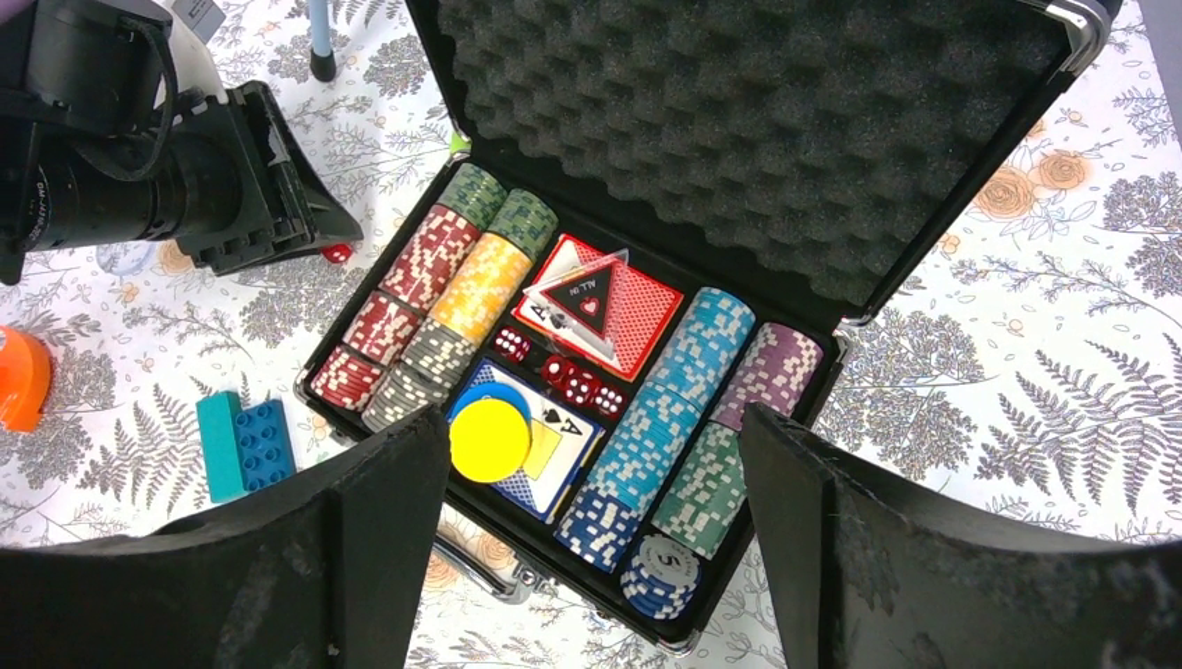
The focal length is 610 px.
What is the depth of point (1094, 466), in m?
0.346
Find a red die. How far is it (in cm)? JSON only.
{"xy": [510, 342], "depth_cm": 39.0}
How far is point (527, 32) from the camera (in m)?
0.312
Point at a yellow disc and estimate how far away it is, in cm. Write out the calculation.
Pixel: (489, 431)
Edge pixels: (490, 399), (490, 482)
Size in the image = 482 - 399 = 83 px
Actual size ≈ 5.0 cm
Depth = focal length * actual size / size in the image = 610 * 5.0 / 83 = 36.7 cm
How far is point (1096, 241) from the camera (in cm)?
38.1
